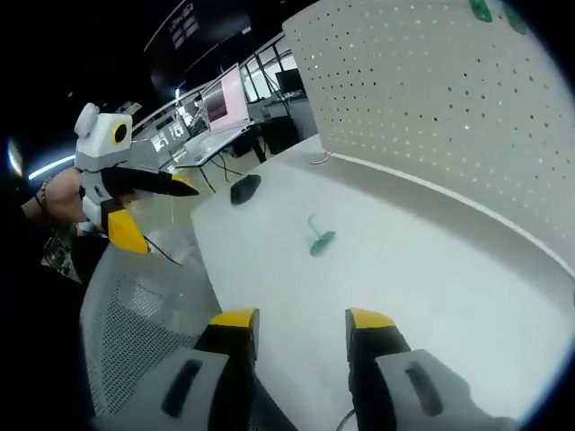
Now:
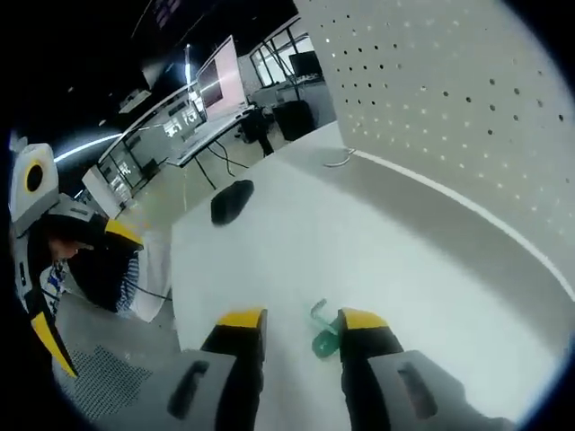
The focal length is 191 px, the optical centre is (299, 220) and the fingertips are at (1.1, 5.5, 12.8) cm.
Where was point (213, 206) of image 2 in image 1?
[232, 190]
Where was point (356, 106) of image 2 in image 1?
[334, 113]
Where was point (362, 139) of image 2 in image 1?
[337, 143]
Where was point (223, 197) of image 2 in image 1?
[238, 185]
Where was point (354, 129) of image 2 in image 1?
[331, 137]
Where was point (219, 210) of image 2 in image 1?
[236, 195]
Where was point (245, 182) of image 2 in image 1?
[254, 176]
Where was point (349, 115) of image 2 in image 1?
[328, 122]
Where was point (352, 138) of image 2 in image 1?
[330, 143]
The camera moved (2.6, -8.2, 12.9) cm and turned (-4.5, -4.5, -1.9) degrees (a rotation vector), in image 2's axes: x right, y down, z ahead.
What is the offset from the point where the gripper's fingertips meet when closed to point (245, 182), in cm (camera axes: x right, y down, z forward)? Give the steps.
Same point in image 1: (254, 176)
Lens distortion: small
Corrected for the turn = (254, 176) rotated by (4.5, 4.5, 1.9) degrees = (271, 159)
Shift in x = 271 - 245 = 26 px
Pixels from centre = 271 - 299 = -28 px
Depth = (focal length * move right - pixels from centre * move ahead) / shift = (191 * 2.6 - (-28) * 12.9) / 26 = (496.6 - (-361.2)) / 26 = 857.8 / 26 = 33.0 cm
Right of the camera ≈ -9.7 cm
Down from the camera ≈ -6.8 cm
From the fingertips = (right, down, depth) - fingertips = (-9.7, -6.8, 33.0) - (1.1, 5.5, 12.8) = (-10.8, -12.3, 20.2) cm
Would the fingertips close on that exact spot? no
